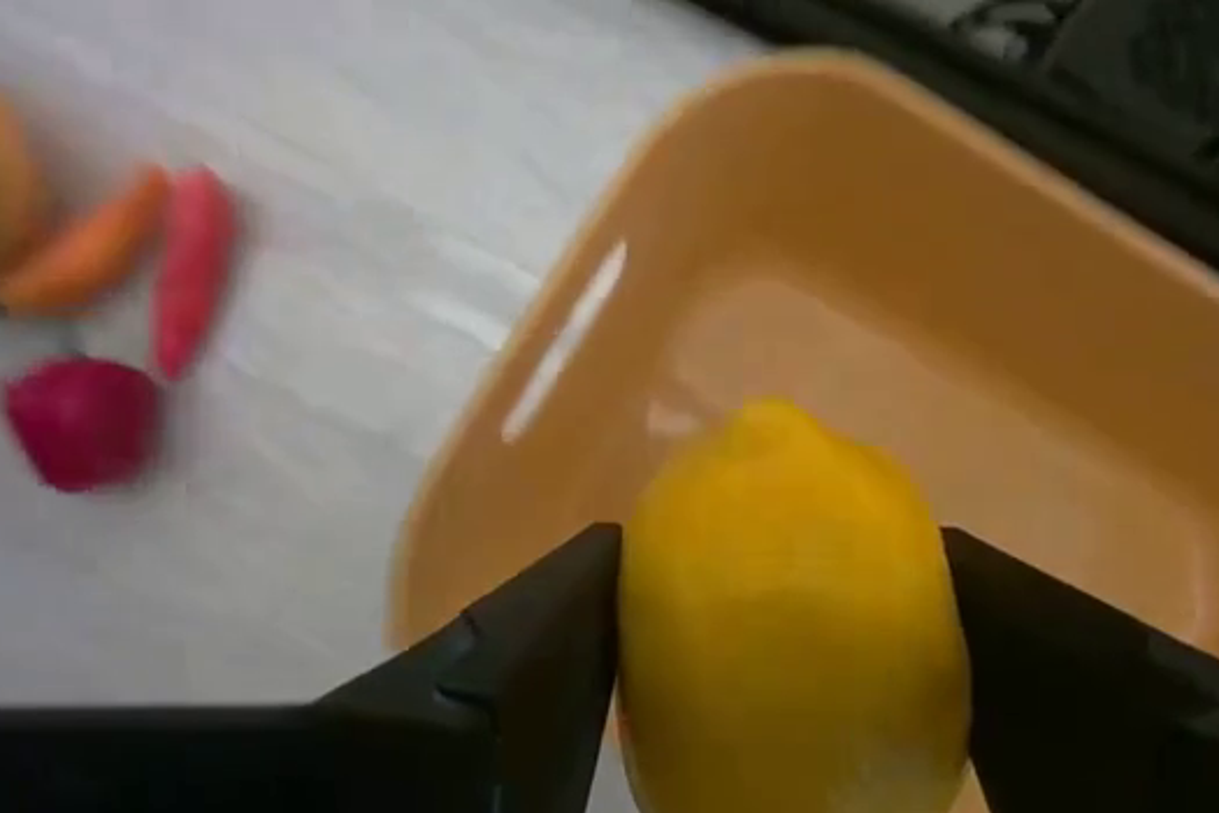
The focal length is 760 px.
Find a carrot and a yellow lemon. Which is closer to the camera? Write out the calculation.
Carrot: pixel (80, 265), depth ≈ 19.7 cm
Yellow lemon: pixel (795, 663), depth ≈ 8.3 cm
Compare the depths: 8.3 < 19.7
Closer to the camera: yellow lemon
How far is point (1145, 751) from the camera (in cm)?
6.1
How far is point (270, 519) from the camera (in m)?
0.206
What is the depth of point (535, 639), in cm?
6.9
